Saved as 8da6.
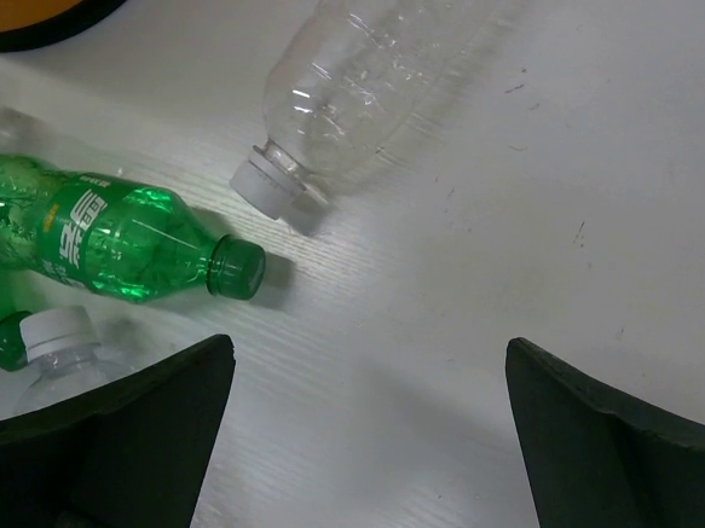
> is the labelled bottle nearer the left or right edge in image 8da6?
Left
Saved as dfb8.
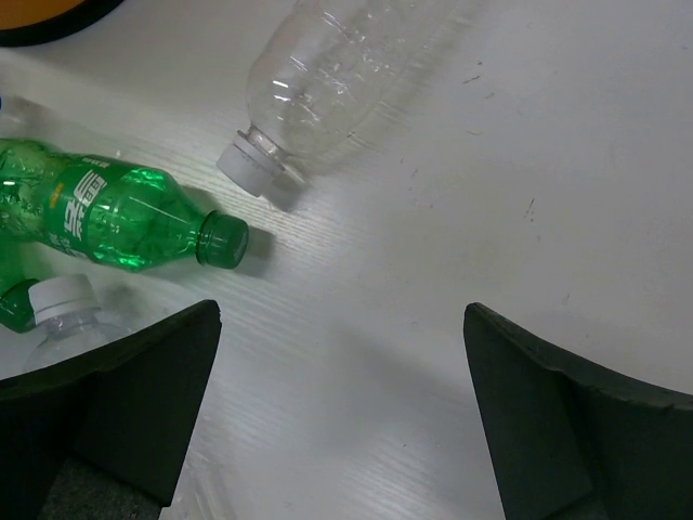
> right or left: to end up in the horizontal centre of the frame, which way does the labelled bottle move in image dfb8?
Right
